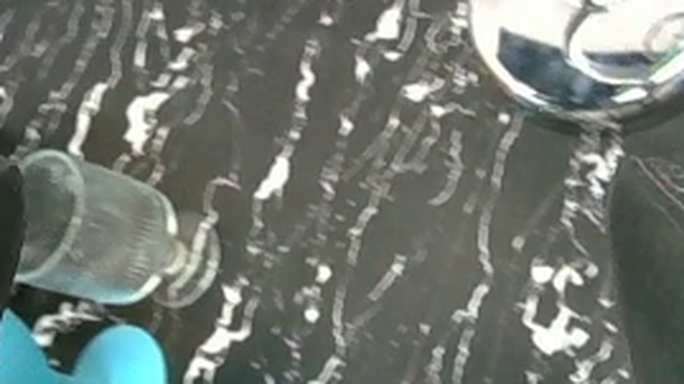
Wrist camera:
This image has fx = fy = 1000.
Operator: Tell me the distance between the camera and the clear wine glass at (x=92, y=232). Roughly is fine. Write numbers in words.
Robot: Fifty centimetres
